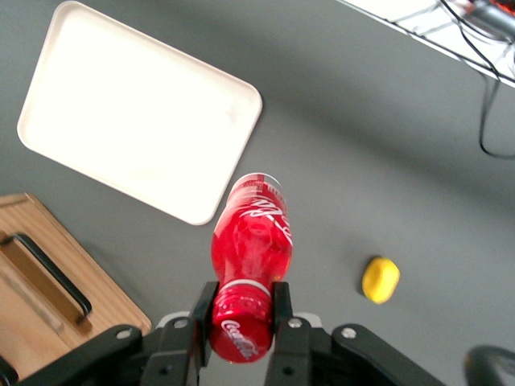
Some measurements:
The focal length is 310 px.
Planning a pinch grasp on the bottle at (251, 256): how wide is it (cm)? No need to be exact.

In reality, the bottle at (251, 256) is 4 centimeters wide.

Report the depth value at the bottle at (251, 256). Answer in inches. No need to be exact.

Along the camera's viewing axis, the bottle at (251, 256) is 6 inches out.

